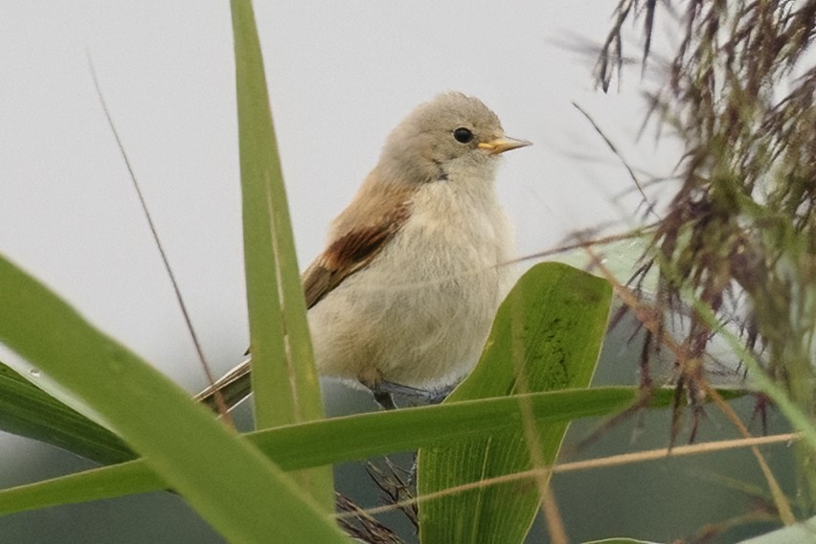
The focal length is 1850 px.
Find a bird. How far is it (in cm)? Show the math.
Location: (412, 261)
Edges: (349, 382), (489, 109)
Size in the image = sqrt((489 - 349)^2 + (382 - 109)^2) = 307 px
Real size: about 6.8 cm
Depth = focal length * real size / size in the image = 1850 * 6.8 / 307 = 41.0 cm
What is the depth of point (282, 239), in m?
0.24
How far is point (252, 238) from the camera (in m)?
0.24
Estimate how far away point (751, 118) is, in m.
0.25
